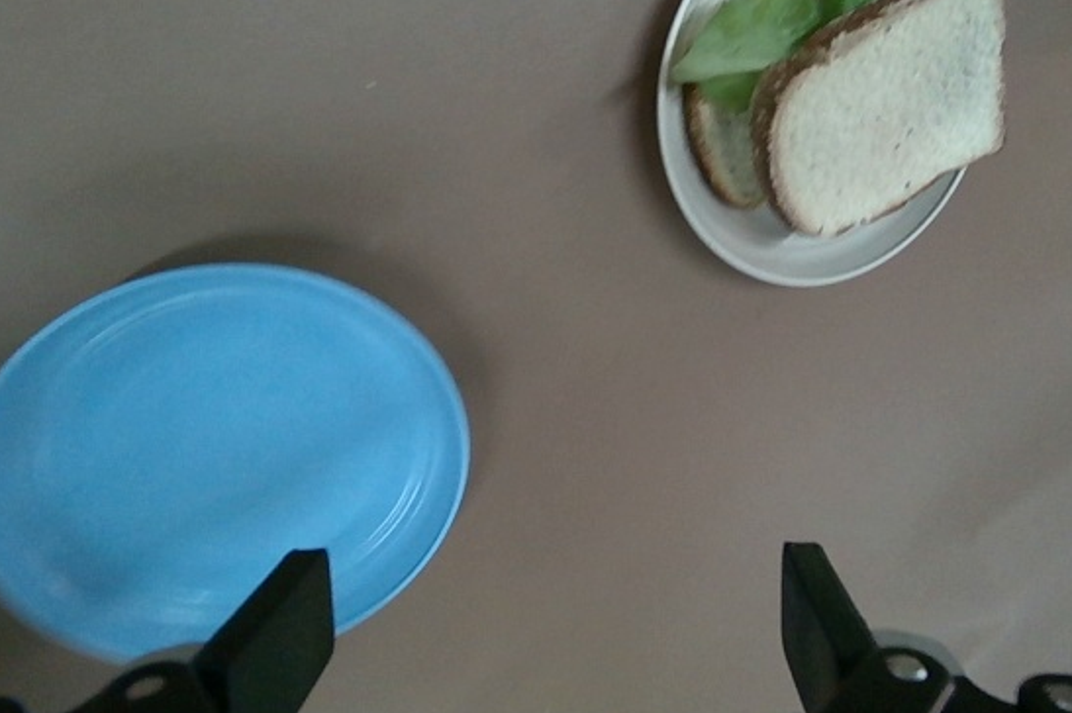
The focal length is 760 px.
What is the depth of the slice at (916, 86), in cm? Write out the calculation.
Physical size ~ 13.4 cm
Edges: (759, 172), (1002, 40)
Apparent size = sqrt((1002 - 759)**2 + (172 - 40)**2) = 277 px
Depth = focal length * physical size / apparent size = 760 * 13.4 / 277 = 36.8 cm
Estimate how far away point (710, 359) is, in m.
0.43
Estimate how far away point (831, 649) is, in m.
0.11
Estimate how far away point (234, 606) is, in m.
0.37
